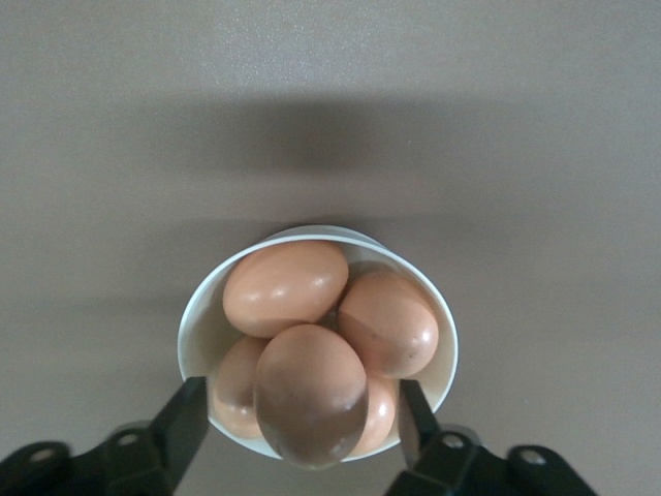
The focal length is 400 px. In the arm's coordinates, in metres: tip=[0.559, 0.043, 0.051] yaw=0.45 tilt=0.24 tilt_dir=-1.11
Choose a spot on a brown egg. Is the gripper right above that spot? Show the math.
Brown egg: pixel (285, 284)
Where the gripper would land: (306, 395)
Gap right in the image ~ -0.007 m
Gap up in the image ~ 0.042 m
Image right, in the arm's axes = (cos(yaw), sin(yaw)) = (cos(0.45), sin(0.45)) = (0.900, 0.435)
Image up, in the arm's axes = (-sin(yaw), cos(yaw)) = (-0.435, 0.900)
Move = gap right * image right + gap up * image up = -0.007 * (0.900, 0.435) + 0.042 * (-0.435, 0.900) = (-0.025, 0.035) m
Target = tip + move = (0.559, 0.043) + (-0.025, 0.035) = (0.534, 0.078) m
Length of the move = sqrt((-0.025)**2 + 0.035**2) = 0.043 m
Lined up (within 0.02 m)? 0.043 >= 0.02, so no
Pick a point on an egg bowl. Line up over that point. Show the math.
Egg bowl: pixel (208, 335)
Where the gripper would land: (306, 395)
Gap right in the image ~ -0.046 m
Gap up in the image ~ 0.012 m
Image right, in the arm's axes = (cos(yaw), sin(yaw)) = (cos(0.45), sin(0.45)) = (0.900, 0.435)
Image up, in the arm's axes = (-sin(yaw), cos(yaw)) = (-0.435, 0.900)
Move = gap right * image right + gap up * image up = -0.046 * (0.900, 0.435) + 0.012 * (-0.435, 0.900) = (-0.047, -0.009) m
Target = tip + move = (0.559, 0.043) + (-0.047, -0.009) = (0.512, 0.034) m
Length of the move = sqrt((-0.047)**2 + (-0.009)**2) = 0.048 m
Already lined up (within 0.02 m)? 0.048 >= 0.02, so no
